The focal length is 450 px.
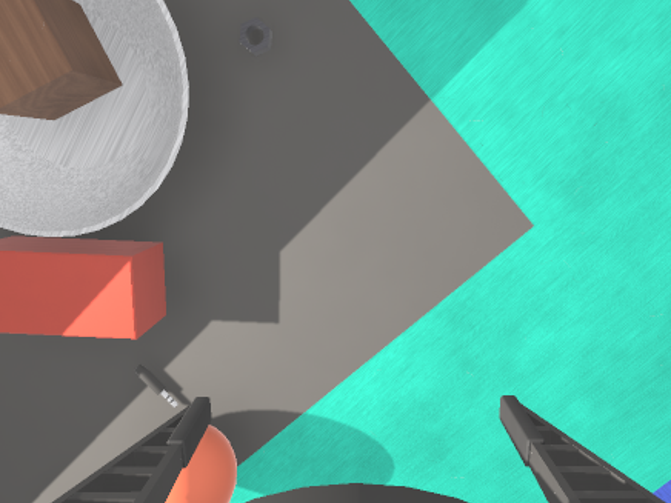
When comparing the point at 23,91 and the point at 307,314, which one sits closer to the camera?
the point at 23,91

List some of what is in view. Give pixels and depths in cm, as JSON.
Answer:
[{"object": "bowl", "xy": [91, 140], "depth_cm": 27.2}, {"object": "ball", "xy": [199, 488], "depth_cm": 25.6}, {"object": "plug", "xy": [154, 383], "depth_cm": 30.0}, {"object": "block", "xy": [63, 286], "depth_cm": 25.2}]

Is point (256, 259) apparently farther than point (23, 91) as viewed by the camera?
Yes

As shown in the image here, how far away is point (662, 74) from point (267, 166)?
0.235m

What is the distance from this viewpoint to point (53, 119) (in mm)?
265

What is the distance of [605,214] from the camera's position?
0.886 feet

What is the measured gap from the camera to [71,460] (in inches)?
12.73

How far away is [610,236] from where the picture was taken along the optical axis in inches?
10.73

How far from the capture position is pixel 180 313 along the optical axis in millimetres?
296

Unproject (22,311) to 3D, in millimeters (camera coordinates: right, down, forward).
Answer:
(-174, 34, 256)

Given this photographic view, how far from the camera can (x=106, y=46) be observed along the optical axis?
260 millimetres

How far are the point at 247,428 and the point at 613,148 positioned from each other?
295 millimetres

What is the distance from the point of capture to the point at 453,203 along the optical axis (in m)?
0.273

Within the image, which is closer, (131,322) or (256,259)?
(131,322)

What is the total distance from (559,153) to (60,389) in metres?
0.358

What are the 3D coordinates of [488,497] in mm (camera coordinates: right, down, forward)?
(109, 174, 315)

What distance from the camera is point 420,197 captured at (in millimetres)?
273

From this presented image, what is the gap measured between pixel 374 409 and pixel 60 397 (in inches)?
8.45
